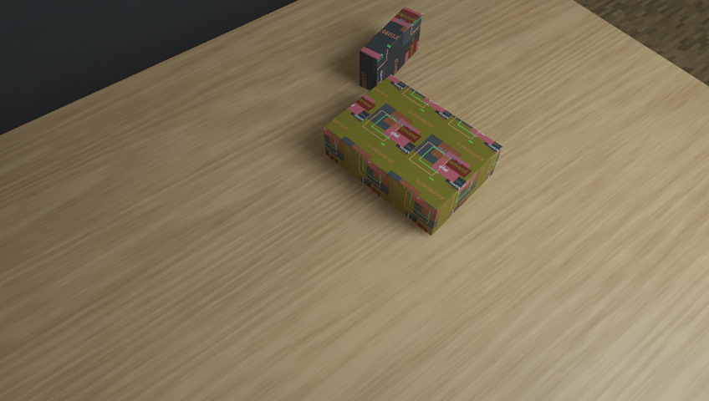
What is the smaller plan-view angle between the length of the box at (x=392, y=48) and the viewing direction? 36°
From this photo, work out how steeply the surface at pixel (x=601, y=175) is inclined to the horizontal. 0°
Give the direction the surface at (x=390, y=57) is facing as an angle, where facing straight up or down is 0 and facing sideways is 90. 90°
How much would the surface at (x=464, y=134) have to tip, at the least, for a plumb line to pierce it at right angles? 0°
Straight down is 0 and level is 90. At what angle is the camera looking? 33°
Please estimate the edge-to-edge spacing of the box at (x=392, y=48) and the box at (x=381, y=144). 2 cm
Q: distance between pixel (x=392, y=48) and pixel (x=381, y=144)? 14 cm
